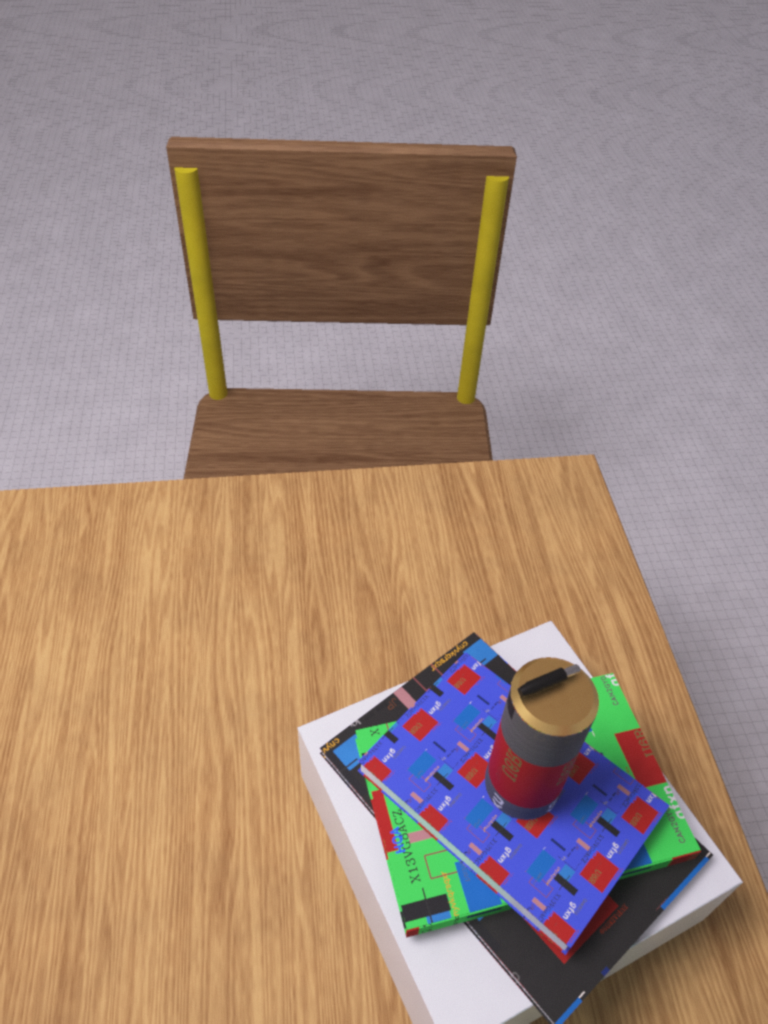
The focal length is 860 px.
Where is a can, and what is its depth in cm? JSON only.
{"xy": [539, 740], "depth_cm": 50.7}
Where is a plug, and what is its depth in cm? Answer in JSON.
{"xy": [547, 680], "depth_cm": 50.8}
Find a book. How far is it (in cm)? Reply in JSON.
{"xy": [494, 844], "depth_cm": 58.5}
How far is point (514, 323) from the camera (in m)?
2.220
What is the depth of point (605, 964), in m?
0.568
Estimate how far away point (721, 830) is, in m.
0.734
